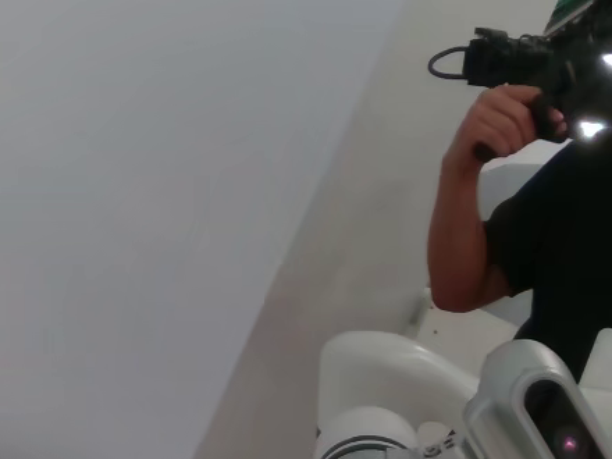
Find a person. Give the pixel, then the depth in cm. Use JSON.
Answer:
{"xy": [598, 228], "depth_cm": 101.4}

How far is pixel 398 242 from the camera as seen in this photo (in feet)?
4.352

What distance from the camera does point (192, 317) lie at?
77.4cm

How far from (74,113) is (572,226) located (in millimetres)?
608

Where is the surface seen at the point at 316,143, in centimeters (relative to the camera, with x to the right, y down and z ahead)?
(0.9, -7.9, 78.0)

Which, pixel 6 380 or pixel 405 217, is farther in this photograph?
pixel 405 217

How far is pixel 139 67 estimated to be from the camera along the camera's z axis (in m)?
0.733

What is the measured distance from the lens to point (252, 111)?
760 millimetres

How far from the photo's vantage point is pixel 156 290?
2.502 feet

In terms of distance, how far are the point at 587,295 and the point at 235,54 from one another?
1.691 ft

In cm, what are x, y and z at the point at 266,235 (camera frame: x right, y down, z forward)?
(-3.7, 0.6, 78.1)

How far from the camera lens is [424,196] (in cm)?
133.6

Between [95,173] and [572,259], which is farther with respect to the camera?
[572,259]

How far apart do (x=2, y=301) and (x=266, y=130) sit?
280 millimetres

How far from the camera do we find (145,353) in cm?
76.8

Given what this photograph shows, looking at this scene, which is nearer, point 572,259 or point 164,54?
point 164,54

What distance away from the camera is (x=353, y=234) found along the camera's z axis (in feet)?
4.213

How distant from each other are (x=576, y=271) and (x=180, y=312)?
0.495 m
